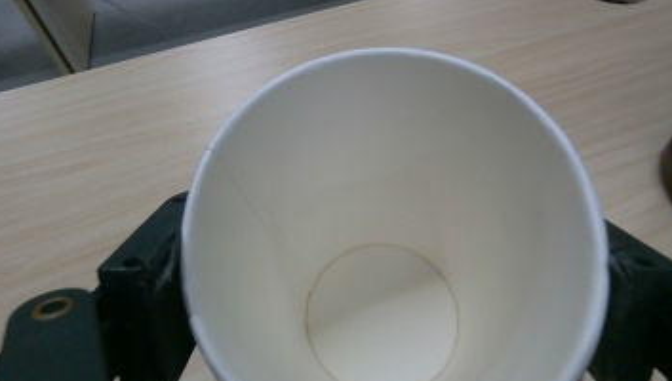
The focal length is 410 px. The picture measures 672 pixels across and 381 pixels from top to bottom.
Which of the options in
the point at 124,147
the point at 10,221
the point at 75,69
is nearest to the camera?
the point at 10,221

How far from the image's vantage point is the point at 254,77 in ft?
0.96

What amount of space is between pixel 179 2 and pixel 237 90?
1787mm

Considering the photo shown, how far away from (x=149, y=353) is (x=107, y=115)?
0.841ft

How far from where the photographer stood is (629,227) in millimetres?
198

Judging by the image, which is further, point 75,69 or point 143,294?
point 75,69

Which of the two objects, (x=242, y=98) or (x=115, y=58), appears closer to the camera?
(x=242, y=98)

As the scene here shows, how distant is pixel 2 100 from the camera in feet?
0.98

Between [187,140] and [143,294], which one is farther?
[187,140]

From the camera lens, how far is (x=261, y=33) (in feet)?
1.09

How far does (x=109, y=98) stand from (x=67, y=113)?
0.096 ft

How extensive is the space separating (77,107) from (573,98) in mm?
335

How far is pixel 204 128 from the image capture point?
263 millimetres

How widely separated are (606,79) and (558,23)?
0.07 meters

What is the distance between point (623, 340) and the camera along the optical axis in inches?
2.64

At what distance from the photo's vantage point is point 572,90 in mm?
263

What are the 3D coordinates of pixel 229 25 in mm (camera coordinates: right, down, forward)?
(-429, -663, 1629)

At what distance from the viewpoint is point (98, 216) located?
22.2cm

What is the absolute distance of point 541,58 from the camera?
0.944 ft

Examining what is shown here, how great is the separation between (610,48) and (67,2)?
1807 millimetres

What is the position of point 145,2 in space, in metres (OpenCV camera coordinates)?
(-0.852, -0.841, 1.799)

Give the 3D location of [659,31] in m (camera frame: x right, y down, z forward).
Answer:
(0.237, -0.117, 0.300)

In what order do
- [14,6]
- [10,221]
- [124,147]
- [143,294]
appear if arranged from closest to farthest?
[143,294], [10,221], [124,147], [14,6]
